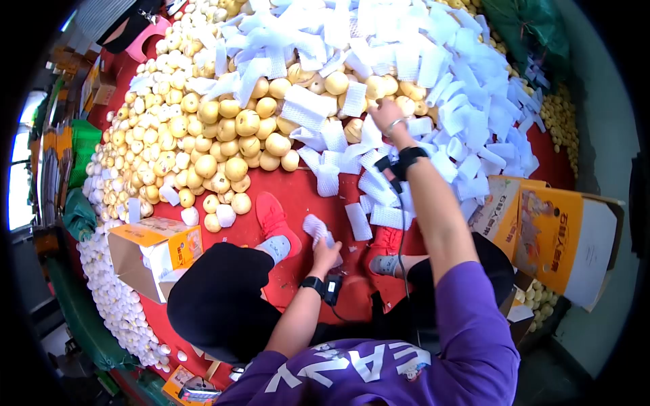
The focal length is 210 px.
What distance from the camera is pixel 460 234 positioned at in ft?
0.842

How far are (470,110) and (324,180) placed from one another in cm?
48.9

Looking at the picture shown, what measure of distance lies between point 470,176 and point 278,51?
675mm

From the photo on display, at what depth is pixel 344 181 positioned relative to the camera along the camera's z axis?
64.9 centimetres

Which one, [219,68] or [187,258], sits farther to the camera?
[187,258]

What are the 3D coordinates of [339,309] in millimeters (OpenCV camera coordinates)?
(29, 276, 495)

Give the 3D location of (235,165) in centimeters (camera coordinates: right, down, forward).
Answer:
(-26.6, -11.0, 54.6)

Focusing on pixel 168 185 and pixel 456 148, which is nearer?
pixel 456 148

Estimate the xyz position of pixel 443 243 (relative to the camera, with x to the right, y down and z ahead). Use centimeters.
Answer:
(17.0, 5.8, 27.0)

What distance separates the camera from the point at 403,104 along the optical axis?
519mm

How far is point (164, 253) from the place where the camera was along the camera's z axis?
0.468 metres

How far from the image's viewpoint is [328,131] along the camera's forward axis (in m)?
0.560

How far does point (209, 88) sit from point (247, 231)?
48.0cm

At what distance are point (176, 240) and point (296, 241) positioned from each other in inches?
15.89

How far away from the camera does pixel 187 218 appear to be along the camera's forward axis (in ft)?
2.081

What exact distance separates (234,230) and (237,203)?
0.110 meters

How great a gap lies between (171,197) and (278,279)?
520 millimetres

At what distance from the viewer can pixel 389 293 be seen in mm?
703

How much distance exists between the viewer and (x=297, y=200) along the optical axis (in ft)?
2.185

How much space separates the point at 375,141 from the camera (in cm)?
54.5
